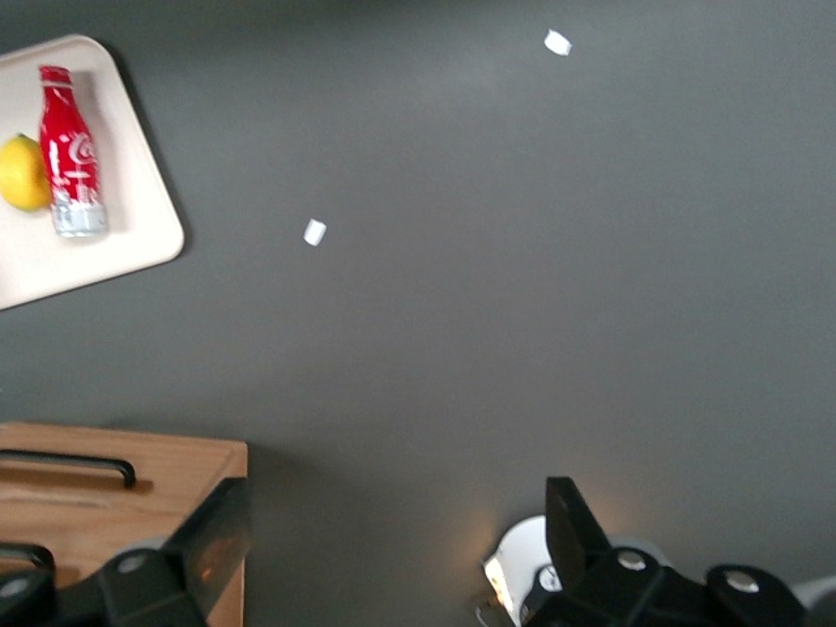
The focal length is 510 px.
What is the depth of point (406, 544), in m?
0.76
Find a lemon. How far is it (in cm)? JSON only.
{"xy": [24, 186], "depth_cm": 58.0}
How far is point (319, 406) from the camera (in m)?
0.70
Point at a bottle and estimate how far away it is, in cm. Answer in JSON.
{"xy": [80, 216], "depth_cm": 60.7}
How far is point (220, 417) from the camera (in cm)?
70.0
